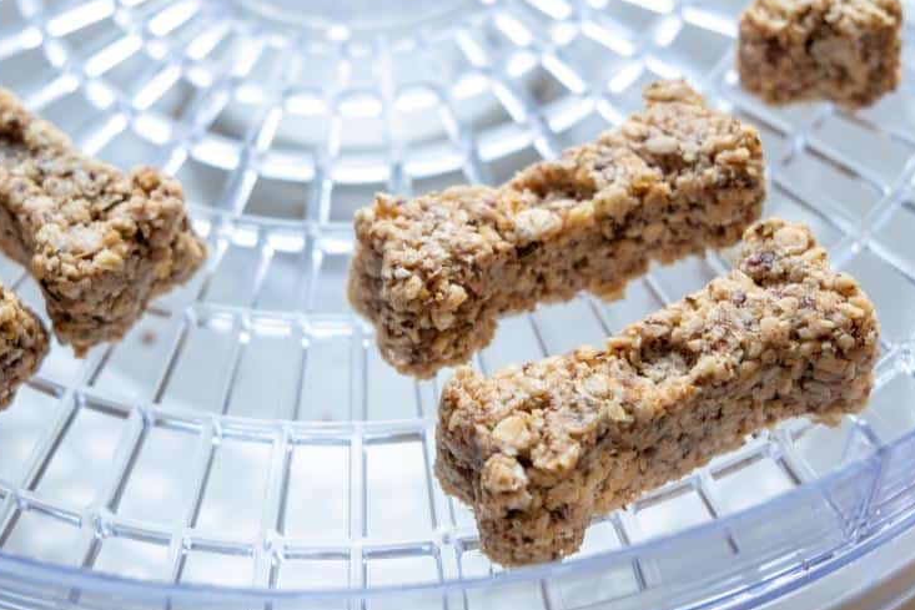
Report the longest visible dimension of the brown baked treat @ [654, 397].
7.6cm
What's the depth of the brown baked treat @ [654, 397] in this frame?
44.6cm
